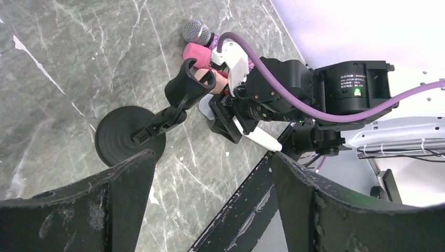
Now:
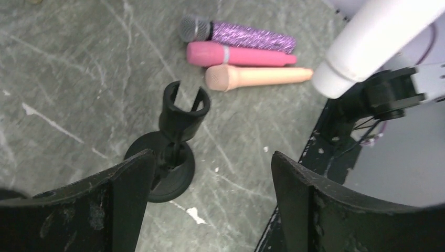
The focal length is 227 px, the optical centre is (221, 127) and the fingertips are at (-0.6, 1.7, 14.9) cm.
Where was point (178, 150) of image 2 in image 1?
[180, 112]
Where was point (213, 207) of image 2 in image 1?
[169, 191]
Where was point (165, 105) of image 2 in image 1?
[183, 72]
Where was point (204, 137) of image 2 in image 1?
[179, 127]
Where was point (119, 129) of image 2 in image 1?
[103, 93]
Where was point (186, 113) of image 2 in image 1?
[197, 82]
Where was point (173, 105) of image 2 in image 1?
[190, 73]
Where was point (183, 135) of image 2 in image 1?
[188, 101]
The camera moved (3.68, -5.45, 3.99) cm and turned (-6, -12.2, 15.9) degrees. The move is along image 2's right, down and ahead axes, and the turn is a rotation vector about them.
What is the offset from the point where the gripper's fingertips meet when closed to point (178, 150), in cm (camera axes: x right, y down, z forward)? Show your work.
In image 1: (180, 112)
Lens distortion: small
Corrected for the turn = (180, 112) rotated by (6, 12.2, -15.9) degrees = (222, 94)
Disparity in y = 94 - 150 = -56 px
Pixels from centre = 94 - 127 = -33 px
Depth = (focal length * move down - pixels from centre * move ahead) / disparity = (227 * (-5.45) - (-33) * 3.99) / (-56) = (-1237.15 - (-131.67)) / (-56) = -1105.48 / (-56) = 19.7 cm
Right of the camera = (x - centre x) * depth / focal length = (178 - 221) * 19.7 / 227 = -3.7 cm
Down from the camera = (y - centre y) * depth / focal length = (150 - 127) * 19.7 / 227 = 2.0 cm
From the fingertips = (right, down, depth) - fingertips = (-3.7, 2.0, 19.7) - (-0.6, 1.7, 14.9) = (-3.1, 0.3, 4.8) cm
Would the fingertips close on that exact spot? no
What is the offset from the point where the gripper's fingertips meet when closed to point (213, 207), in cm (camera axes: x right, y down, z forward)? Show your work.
In image 1: (169, 191)
Lens distortion: small
Corrected for the turn = (169, 191) rotated by (6, 12.2, -15.9) degrees = (234, 170)
Disparity in y = 170 - 207 = -37 px
Pixels from centre = 170 - 127 = 43 px
Depth = (focal length * move down - pixels from centre * move ahead) / disparity = (227 * (-5.45) - 43 * 3.99) / (-37) = (-1237.15 - 171.57) / (-37) = -1408.72 / (-37) = 38.1 cm
Right of the camera = (x - centre x) * depth / focal length = (213 - 221) * 38.1 / 227 = -1.3 cm
Down from the camera = (y - centre y) * depth / focal length = (207 - 127) * 38.1 / 227 = 13.4 cm
From the fingertips = (right, down, depth) - fingertips = (-1.3, 13.4, 38.1) - (-0.6, 1.7, 14.9) = (-0.7, 11.7, 23.2) cm
Would the fingertips close on that exact spot? no
